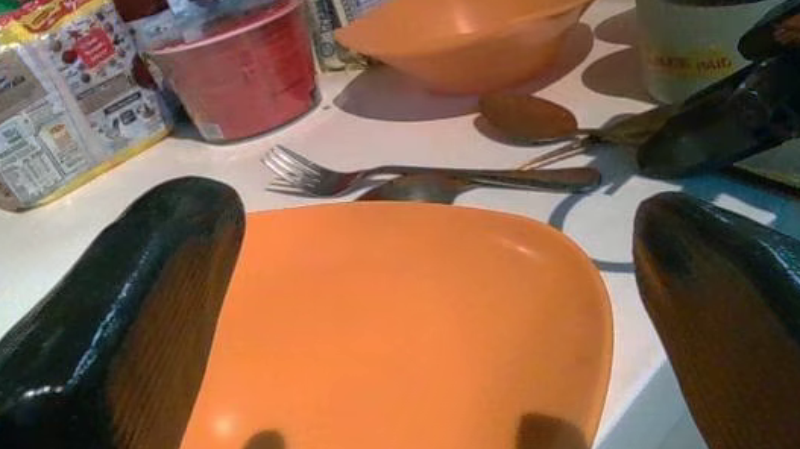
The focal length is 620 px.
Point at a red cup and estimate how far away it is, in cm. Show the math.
Location: (245, 81)
Edges: (183, 101), (310, 48)
Span in the image = √((310 − 183)² + (101 − 48)²) = 138 px
Physical span ≈ 10.0 cm
Distance = focal length × physical span / span in the image = 620 × 10.0 / 138 = 44.9 cm
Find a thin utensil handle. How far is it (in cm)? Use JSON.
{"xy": [554, 179], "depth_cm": 29.1}
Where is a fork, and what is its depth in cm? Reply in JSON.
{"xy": [298, 175], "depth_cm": 35.5}
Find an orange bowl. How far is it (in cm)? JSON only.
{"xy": [409, 369], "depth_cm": 20.6}
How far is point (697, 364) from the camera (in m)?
0.084
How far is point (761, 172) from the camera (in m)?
0.250
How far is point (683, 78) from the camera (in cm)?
30.5
